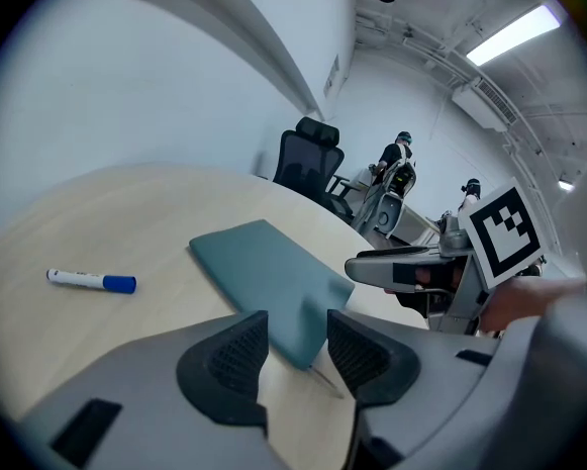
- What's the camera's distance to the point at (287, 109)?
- 51.4 inches
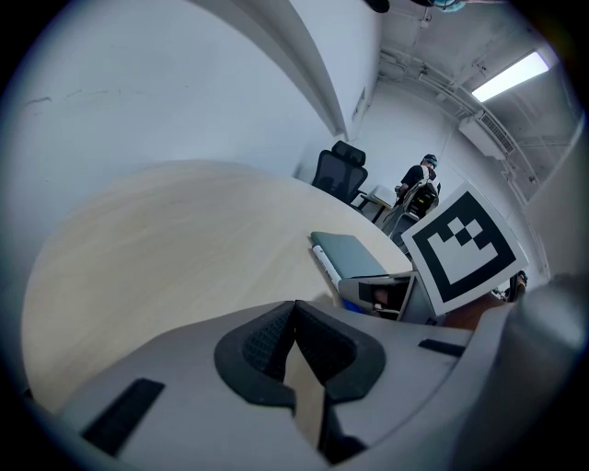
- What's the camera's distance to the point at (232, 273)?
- 6.8 inches
